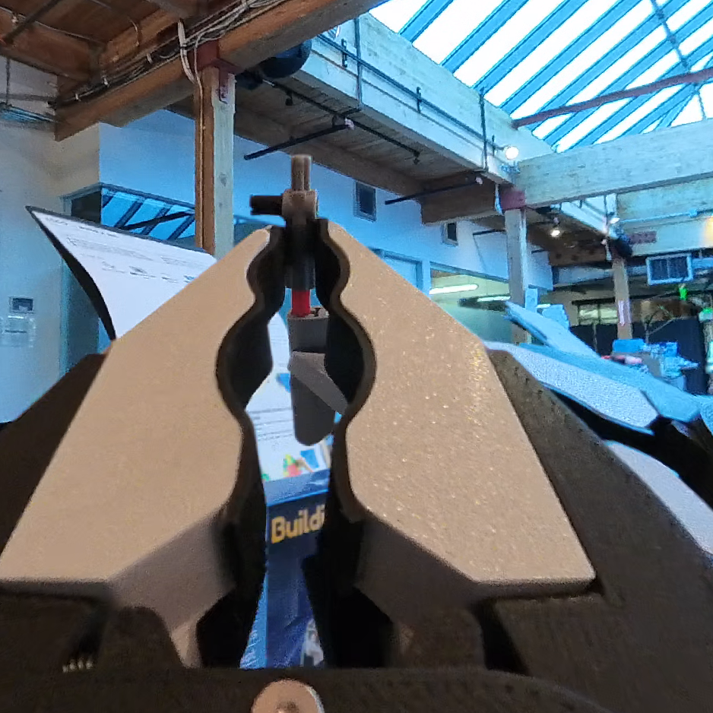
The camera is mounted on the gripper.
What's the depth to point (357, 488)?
Around 0.076 metres
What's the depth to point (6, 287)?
Around 4.370 metres
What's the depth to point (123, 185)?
Around 4.500 metres
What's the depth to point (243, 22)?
Around 3.361 metres
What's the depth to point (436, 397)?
Around 0.089 metres
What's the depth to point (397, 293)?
Around 0.110 metres
